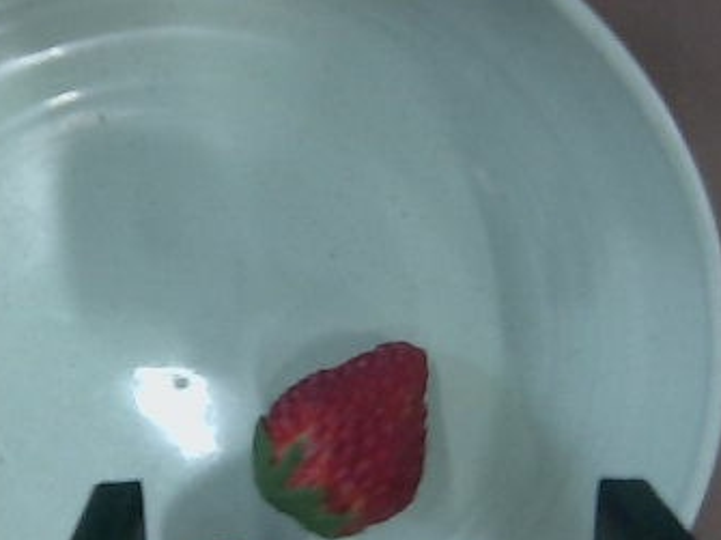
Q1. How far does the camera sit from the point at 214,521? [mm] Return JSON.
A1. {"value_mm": 204}

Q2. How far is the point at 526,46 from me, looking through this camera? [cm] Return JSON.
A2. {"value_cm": 16.3}

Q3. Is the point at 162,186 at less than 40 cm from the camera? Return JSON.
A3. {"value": true}

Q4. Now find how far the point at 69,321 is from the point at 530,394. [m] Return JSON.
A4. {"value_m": 0.089}

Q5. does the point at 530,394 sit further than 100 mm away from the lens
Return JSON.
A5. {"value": true}

